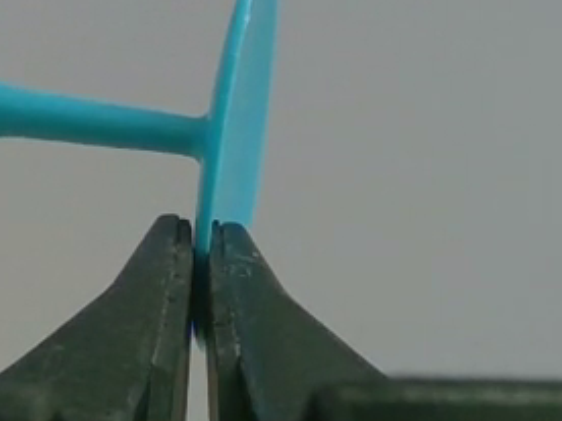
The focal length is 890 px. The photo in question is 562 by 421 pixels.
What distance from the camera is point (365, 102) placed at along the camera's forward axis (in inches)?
18.21

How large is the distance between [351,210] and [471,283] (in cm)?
9.2

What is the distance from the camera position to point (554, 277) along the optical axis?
1.772ft

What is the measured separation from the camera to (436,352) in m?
0.547

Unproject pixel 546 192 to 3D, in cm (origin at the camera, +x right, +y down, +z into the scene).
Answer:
(14.8, -1.2, 50.9)

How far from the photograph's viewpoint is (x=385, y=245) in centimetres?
50.7

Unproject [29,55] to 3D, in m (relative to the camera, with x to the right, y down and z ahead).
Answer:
(-0.121, -0.074, 0.412)

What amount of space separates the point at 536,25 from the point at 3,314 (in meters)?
0.317

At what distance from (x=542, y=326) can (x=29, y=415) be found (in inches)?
21.72

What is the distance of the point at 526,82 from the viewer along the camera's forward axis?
0.472 metres

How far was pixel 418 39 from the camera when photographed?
450mm

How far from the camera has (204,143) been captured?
145mm

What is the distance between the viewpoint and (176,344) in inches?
3.61

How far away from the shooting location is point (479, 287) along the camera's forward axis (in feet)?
1.749

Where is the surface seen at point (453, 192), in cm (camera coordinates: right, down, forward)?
(9.4, -1.1, 49.9)
